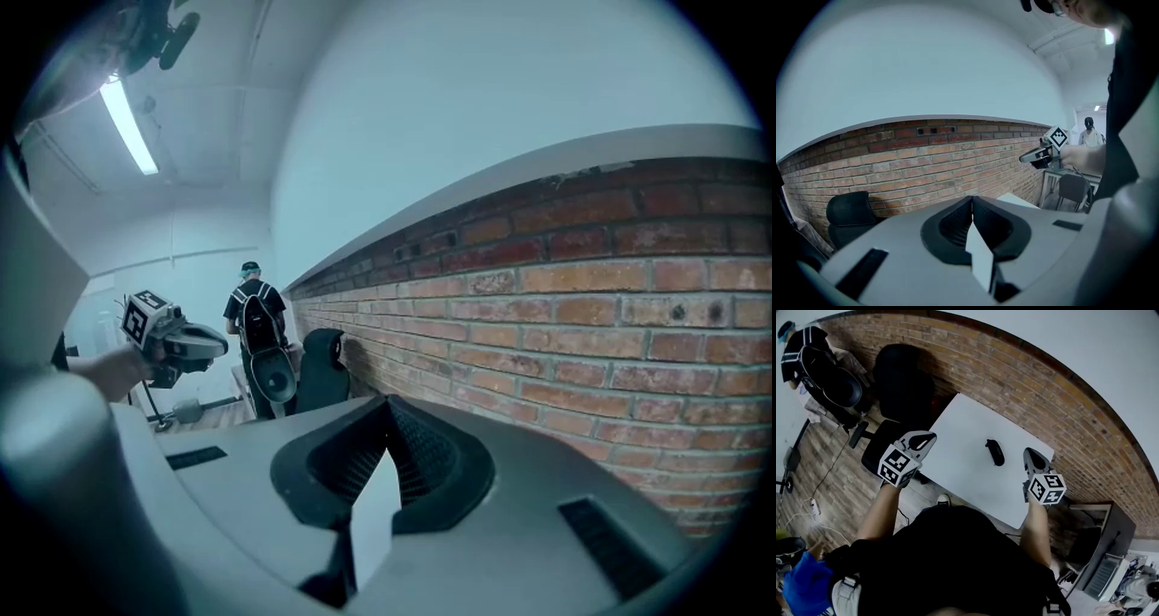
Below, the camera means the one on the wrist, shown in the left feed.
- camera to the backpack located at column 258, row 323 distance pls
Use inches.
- 49.5 inches.
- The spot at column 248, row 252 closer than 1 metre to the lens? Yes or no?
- No.
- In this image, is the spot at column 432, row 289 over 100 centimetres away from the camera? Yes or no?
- No.
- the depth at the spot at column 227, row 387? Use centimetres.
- 192.1 centimetres.
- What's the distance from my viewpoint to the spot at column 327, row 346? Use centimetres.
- 78.2 centimetres.
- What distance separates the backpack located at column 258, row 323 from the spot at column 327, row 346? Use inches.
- 34.8 inches.
